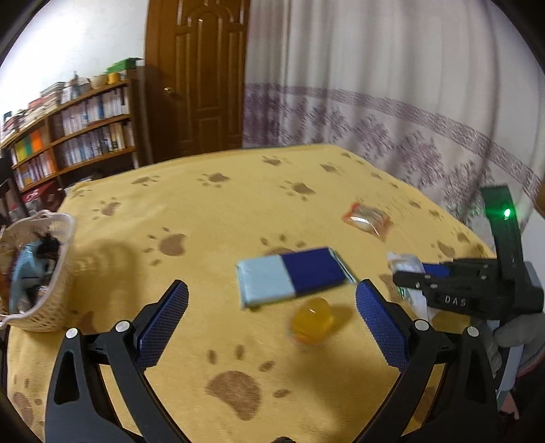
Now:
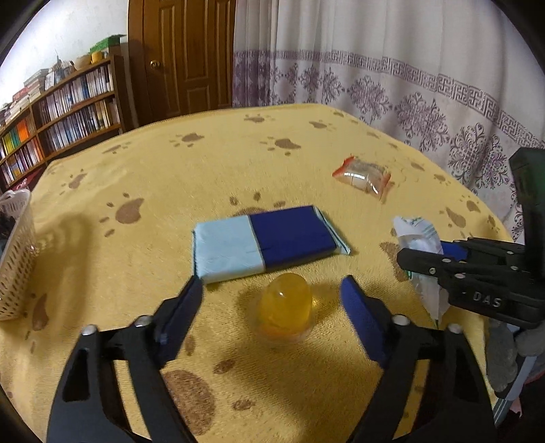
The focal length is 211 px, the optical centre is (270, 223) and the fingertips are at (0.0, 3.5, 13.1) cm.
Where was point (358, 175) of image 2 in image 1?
[362, 219]
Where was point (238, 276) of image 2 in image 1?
[274, 300]
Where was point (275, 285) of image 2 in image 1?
[306, 306]
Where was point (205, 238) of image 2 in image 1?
[249, 272]
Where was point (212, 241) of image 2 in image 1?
[255, 275]
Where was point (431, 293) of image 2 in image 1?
[419, 303]
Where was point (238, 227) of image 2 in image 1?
[274, 264]
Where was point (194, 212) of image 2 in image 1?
[232, 249]
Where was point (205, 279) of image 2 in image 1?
[251, 304]
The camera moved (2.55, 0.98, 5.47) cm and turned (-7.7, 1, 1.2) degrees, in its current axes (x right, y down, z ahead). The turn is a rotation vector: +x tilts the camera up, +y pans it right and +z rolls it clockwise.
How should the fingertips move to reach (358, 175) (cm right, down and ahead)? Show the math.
Same point in image 1: (362, 219)
Lens distortion: too large to triangulate
Depth ≈ 22.7 cm
Right of the camera ≈ 10.3 cm
Down from the camera ≈ -5.6 cm
Offset = (right, down, depth) - fingertips = (10.3, -5.6, 22.7) - (0.0, 3.5, 13.1) = (10.3, -9.1, 9.6) cm
Is that point where the fingertips would close? no
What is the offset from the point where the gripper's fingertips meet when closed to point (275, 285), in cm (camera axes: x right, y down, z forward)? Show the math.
Same point in image 1: (306, 306)
Lens distortion: too large to triangulate
Depth ≈ 11.0 cm
Right of the camera ≈ 0.3 cm
Down from the camera ≈ 3.4 cm
Offset = (right, down, depth) - fingertips = (0.3, 3.4, 11.0) - (0.0, 3.5, 13.1) = (0.3, -0.1, -2.1) cm
Is that point where the fingertips would close? yes
